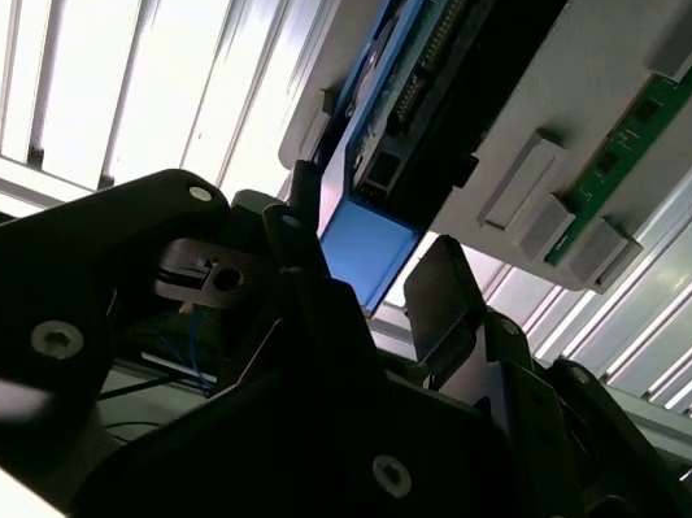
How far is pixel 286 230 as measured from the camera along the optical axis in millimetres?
111

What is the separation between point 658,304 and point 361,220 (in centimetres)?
28.9

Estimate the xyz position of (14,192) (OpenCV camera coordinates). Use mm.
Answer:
(-192, -38, 291)

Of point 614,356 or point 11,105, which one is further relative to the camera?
point 614,356

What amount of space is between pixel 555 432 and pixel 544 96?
0.214m

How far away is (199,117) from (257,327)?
0.204 metres

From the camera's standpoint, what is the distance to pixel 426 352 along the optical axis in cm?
13.0

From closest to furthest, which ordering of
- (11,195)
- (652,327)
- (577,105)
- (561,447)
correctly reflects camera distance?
(561,447) < (577,105) < (11,195) < (652,327)

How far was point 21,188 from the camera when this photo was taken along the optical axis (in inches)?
11.43

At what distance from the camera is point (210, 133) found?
27.5cm

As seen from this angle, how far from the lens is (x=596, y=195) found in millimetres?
265

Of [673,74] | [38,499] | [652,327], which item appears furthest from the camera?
[652,327]

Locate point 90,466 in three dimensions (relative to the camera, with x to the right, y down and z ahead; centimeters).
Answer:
(-3.2, 2.6, 6.3)

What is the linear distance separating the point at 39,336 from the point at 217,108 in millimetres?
226

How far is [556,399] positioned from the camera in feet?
0.323

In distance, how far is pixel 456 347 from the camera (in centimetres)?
12.3

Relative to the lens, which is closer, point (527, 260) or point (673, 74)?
point (673, 74)

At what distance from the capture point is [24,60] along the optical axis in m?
0.254

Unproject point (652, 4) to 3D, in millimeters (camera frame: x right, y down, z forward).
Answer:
(142, -118, 239)

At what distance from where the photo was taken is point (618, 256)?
0.285 meters

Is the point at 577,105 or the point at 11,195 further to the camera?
the point at 11,195

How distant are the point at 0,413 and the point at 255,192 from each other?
77mm

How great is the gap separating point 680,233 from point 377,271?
0.258 m
